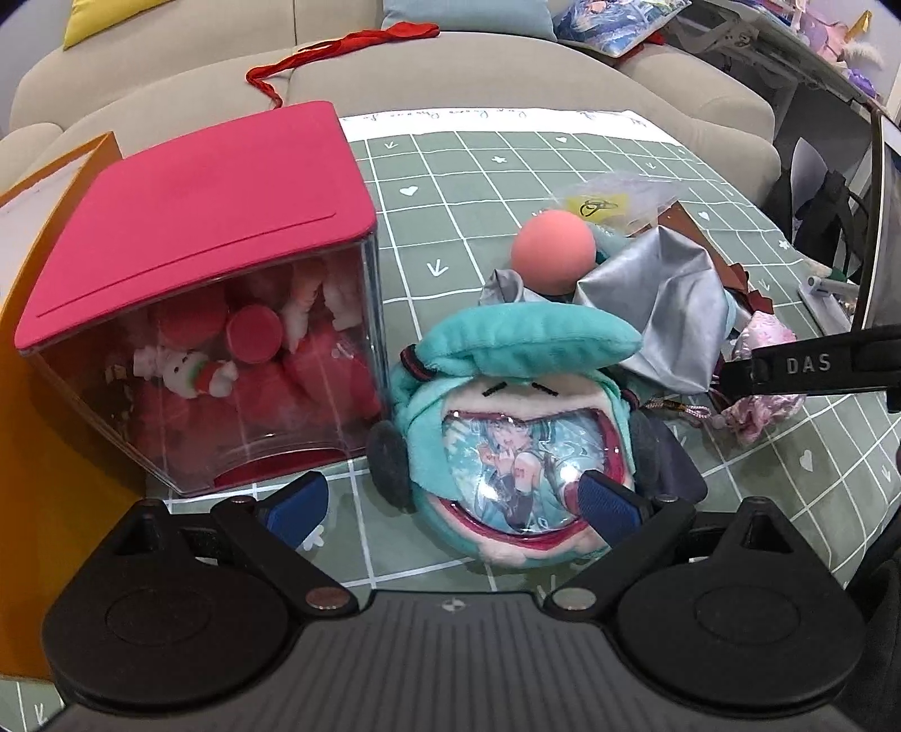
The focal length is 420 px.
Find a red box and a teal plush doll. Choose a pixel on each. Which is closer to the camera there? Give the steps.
Red box: at (204, 306), depth ≈ 9.8 cm
Teal plush doll: at (505, 405), depth ≈ 16.5 cm
Compare the depths: 9.8 < 16.5
Answer: red box
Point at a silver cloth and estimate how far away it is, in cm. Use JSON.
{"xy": [664, 285], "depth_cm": 20.1}
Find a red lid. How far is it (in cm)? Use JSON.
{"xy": [232, 196], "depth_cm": 10.2}
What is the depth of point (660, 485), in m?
0.17
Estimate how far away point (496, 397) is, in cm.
16.5
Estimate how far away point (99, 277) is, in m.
0.08
